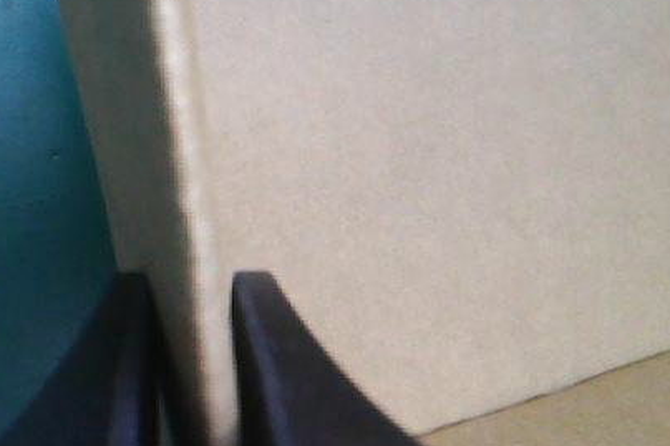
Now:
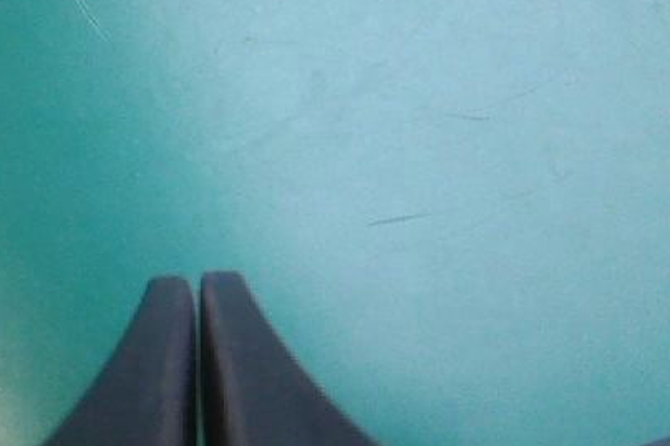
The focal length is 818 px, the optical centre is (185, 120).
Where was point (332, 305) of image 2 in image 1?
out of view
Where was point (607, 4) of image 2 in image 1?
out of view
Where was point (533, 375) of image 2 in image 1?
out of view
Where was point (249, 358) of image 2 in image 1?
on the gripper
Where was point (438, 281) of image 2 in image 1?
out of view
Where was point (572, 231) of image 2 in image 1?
out of view
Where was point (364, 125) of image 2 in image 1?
out of view
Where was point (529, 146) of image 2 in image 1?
out of view
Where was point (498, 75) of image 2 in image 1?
out of view
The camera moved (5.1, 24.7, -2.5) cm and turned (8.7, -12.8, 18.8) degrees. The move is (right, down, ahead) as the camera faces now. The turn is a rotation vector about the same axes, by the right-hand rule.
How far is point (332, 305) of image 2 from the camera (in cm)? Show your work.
In image 1: out of view, so can't triangulate
Depth by eye ≈ 20.5 cm
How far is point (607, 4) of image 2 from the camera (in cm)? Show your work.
In image 1: out of view, so can't triangulate
Depth by eye ≈ 21.9 cm
